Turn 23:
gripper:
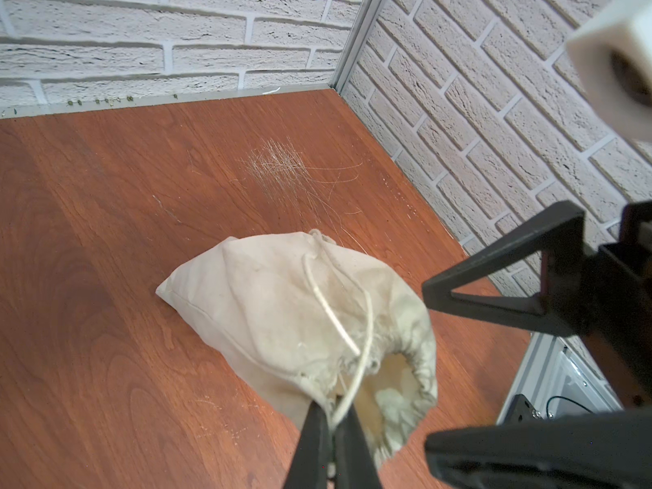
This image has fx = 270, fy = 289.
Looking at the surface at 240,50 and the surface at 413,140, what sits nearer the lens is the surface at 240,50.
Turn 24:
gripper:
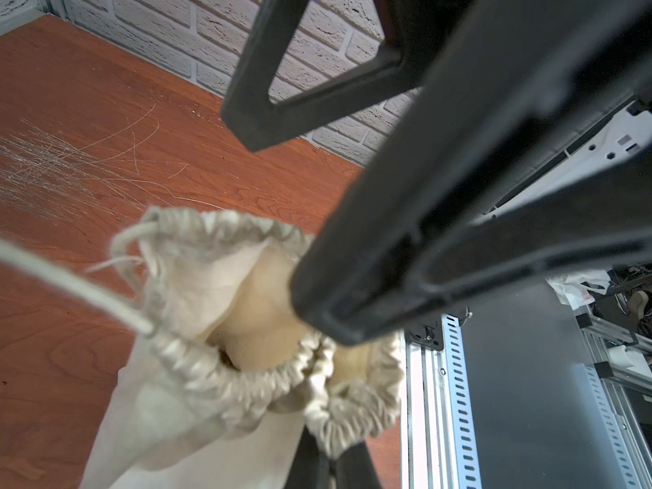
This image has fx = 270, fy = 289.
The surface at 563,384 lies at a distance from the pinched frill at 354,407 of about 67 centimeters.
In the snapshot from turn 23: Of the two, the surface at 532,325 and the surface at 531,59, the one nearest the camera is the surface at 532,325.
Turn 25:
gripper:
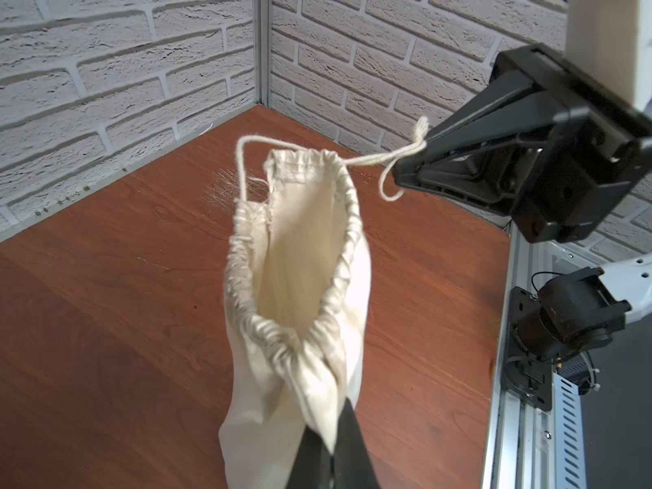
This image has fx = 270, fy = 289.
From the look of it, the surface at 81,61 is 42 centimeters from the camera.
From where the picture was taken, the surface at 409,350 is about 40 centimeters away.
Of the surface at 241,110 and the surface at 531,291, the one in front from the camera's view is the surface at 531,291.
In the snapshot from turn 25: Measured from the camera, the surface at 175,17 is 50 centimeters away.
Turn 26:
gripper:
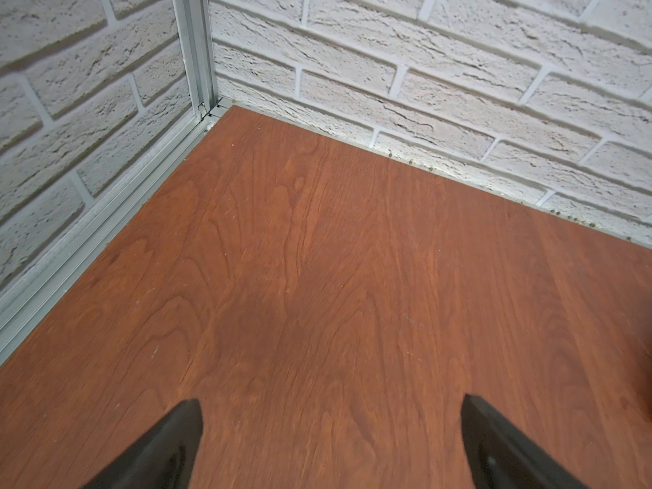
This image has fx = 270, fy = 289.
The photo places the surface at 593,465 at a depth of 24 centimeters.
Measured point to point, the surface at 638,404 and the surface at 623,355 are 5 centimeters apart.
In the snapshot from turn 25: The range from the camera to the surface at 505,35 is 47 centimeters.
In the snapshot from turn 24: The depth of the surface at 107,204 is 37 centimeters.
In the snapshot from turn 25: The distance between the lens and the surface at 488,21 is 47 centimeters.
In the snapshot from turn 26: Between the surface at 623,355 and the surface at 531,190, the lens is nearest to the surface at 623,355.
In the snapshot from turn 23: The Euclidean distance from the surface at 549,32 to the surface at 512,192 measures 24 centimeters.
